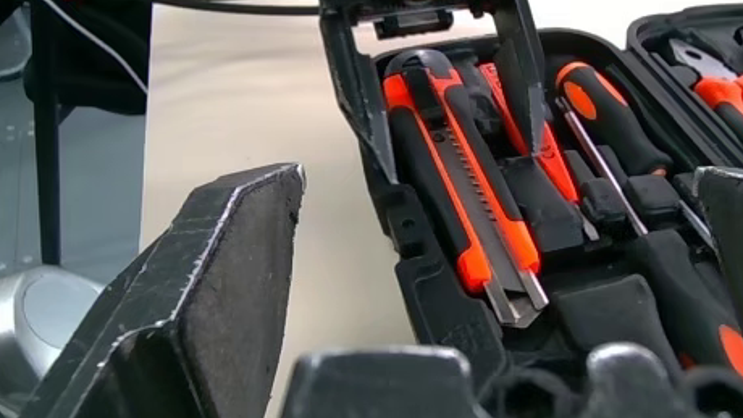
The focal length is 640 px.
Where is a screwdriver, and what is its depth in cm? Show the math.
Pixel: (451, 165)
Edges: (428, 205), (499, 174)
Apparent size = √((499 − 428)² + (205 − 174)²) = 77 px
Actual size ≈ 3.0 cm
Distance from the camera = focal length × actual size / apparent size = 640 × 3.0 / 77 = 24.9 cm
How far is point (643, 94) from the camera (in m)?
0.310
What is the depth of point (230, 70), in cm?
35.9
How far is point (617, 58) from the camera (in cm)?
32.9
